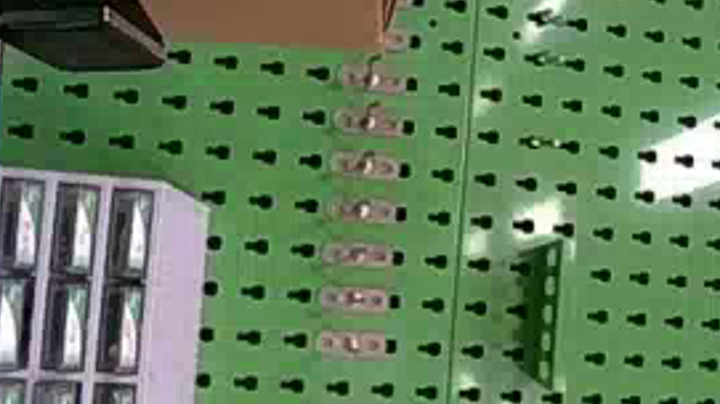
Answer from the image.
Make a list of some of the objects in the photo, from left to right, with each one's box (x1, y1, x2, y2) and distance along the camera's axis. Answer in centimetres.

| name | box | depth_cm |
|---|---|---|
| metal pegboard hook | [353, 149, 377, 175] | 74.3 |
| metal pegboard hook | [359, 101, 383, 133] | 74.5 |

